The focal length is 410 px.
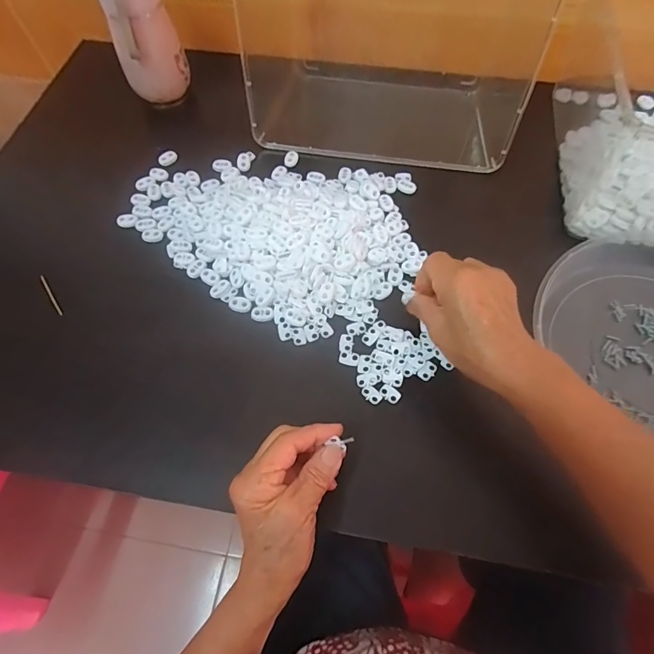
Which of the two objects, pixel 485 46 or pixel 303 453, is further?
pixel 485 46

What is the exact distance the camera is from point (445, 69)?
0.576 metres

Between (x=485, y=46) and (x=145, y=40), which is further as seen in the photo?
(x=485, y=46)

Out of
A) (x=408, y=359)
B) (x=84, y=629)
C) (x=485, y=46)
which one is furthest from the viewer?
(x=84, y=629)

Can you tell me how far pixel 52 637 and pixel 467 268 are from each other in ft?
3.991

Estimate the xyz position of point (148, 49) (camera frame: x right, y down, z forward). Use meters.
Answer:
(-0.207, -0.321, 0.491)

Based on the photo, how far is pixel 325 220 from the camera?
0.430m

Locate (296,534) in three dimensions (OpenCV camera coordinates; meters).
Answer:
(-0.020, 0.138, 0.267)

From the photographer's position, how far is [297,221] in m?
0.425

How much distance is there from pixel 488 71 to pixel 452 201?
22.6 centimetres

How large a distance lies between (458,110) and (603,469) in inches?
18.79

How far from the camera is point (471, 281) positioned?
29.0 cm

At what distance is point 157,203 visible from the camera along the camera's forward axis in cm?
47.3

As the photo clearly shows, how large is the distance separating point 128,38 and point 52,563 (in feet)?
3.521

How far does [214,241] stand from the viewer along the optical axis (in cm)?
43.1

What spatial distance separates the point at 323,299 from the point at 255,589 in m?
0.244

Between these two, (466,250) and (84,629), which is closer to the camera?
(466,250)

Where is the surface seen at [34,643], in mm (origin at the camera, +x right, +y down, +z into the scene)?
(-657, 712, 899)

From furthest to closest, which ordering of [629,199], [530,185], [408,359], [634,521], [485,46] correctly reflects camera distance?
[485,46] → [530,185] → [629,199] → [408,359] → [634,521]

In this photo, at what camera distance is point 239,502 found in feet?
0.881

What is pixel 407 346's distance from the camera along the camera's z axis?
38.4 centimetres

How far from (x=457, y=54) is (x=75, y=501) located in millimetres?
1156

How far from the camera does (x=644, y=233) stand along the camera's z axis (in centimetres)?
42.0
